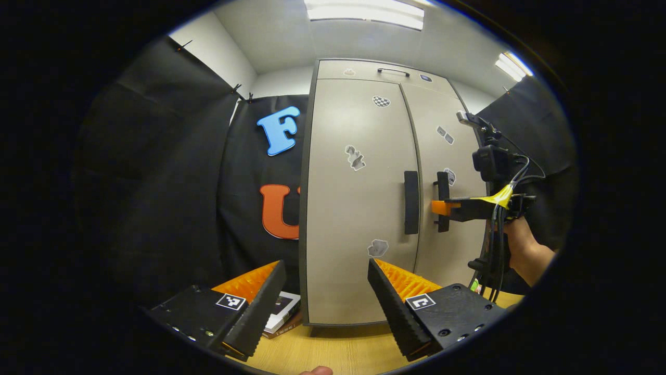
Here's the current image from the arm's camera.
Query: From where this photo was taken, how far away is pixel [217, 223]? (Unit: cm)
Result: 69.9 cm.
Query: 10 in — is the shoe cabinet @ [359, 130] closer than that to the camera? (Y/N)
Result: N.
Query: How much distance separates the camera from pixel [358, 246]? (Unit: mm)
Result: 333 mm.
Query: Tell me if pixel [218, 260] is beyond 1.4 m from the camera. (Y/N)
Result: N.
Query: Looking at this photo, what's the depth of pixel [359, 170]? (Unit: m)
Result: 0.354 m.
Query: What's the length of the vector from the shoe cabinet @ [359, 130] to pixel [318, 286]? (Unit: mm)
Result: 423 mm.
